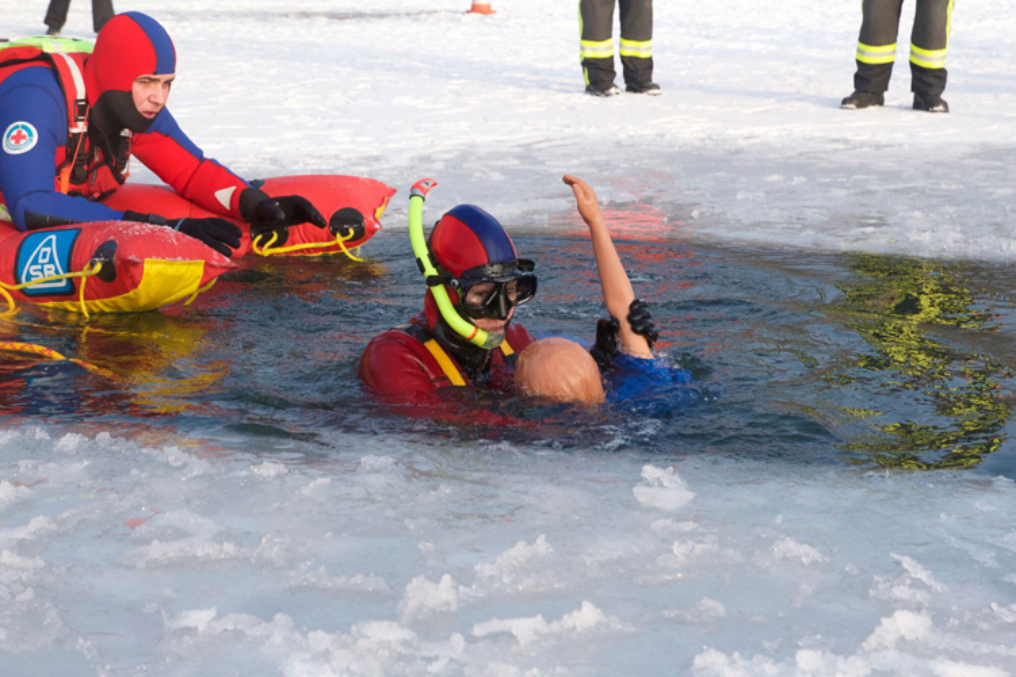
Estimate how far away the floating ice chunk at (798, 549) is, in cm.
476.2
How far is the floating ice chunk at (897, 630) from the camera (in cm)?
416.0
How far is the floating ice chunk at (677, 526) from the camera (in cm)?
505.5
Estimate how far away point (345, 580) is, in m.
4.523
